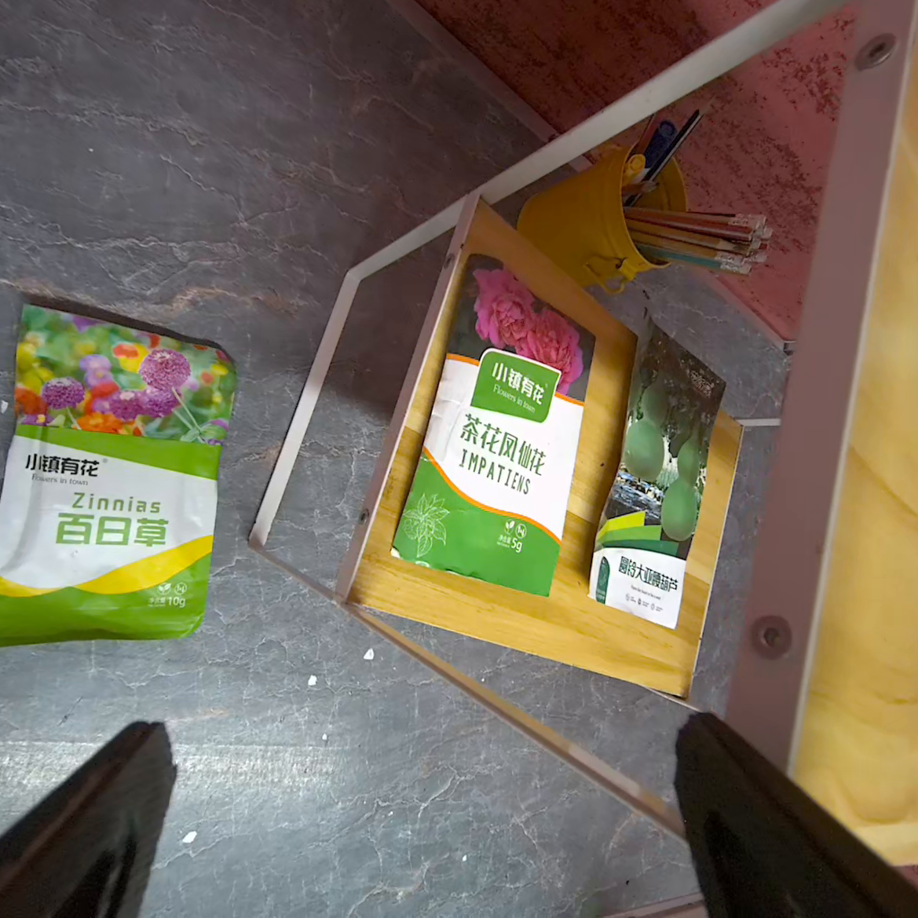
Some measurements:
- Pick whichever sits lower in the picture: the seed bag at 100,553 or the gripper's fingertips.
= the gripper's fingertips
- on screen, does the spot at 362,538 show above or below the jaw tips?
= above
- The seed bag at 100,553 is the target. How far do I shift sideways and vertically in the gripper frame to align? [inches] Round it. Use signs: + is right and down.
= [-8, 4]
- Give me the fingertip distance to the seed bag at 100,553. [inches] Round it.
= 11
